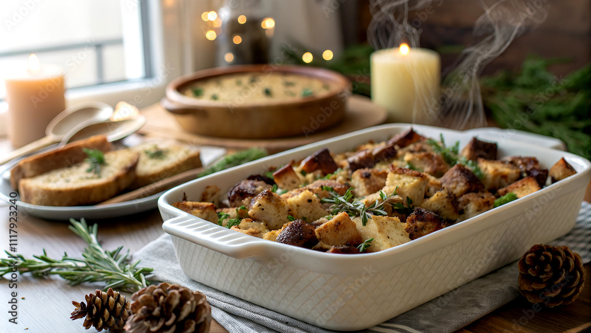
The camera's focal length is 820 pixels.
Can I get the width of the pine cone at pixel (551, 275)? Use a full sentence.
The span of the pine cone at pixel (551, 275) from edge to edge is 48 millimetres.

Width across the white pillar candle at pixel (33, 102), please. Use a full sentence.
The white pillar candle at pixel (33, 102) has a width of 70 millimetres.

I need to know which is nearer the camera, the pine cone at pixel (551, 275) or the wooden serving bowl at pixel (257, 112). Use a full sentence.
The pine cone at pixel (551, 275) and the wooden serving bowl at pixel (257, 112) differ in depth, and the closer of them is the pine cone.

